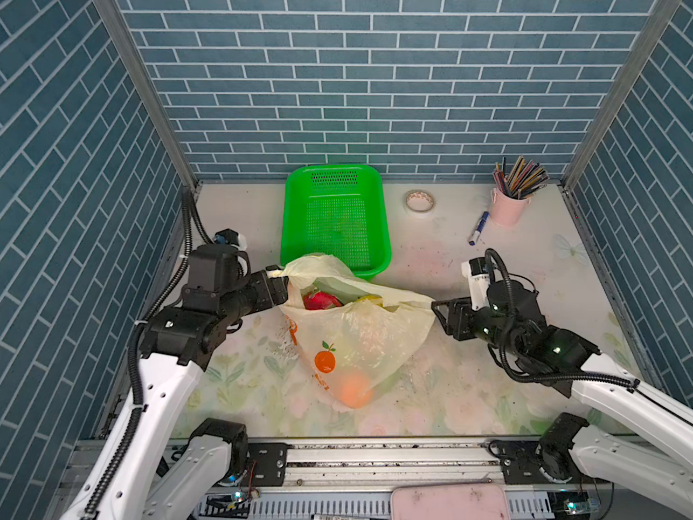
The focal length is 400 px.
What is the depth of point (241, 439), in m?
0.67
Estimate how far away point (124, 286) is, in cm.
93.2
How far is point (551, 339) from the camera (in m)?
0.60
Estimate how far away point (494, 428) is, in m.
0.80
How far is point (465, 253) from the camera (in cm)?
108.0
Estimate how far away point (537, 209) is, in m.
1.18
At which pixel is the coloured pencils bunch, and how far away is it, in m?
(524, 177), 1.064 m
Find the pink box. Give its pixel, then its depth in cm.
(408, 503), 69.2 cm
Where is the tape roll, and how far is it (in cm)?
(419, 202), 118.1 cm
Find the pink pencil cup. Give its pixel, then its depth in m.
(504, 211), 1.099 m
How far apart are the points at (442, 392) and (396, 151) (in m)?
0.67
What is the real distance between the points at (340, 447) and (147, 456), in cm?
45.4
